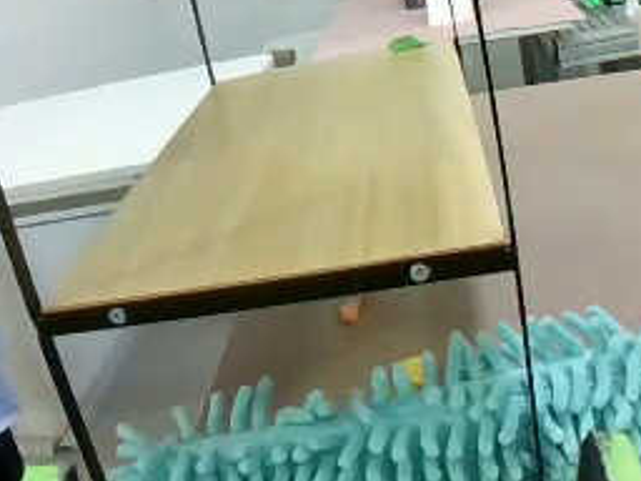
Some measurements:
How much distance lies between the point at (246,38) and the point at (61,63), point to point?
Options: 185.6 centimetres | 278.1 centimetres | 82.7 centimetres | 123.9 centimetres
123.9 centimetres
The point at (351,409) and the point at (246,38): which one is nearer to the camera?
Options: the point at (246,38) | the point at (351,409)
the point at (351,409)
What's the distance to the point at (319,96) from the camera position?
Options: 43.2 centimetres | 61.5 centimetres
61.5 centimetres
what is distance between the point at (319,96) and the point at (612,146)
Options: 20.3 centimetres | 38.9 centimetres
38.9 centimetres
Find the distance between the point at (351,409) and the point at (371,8).
Options: 306.5 centimetres | 210.6 centimetres
210.6 centimetres
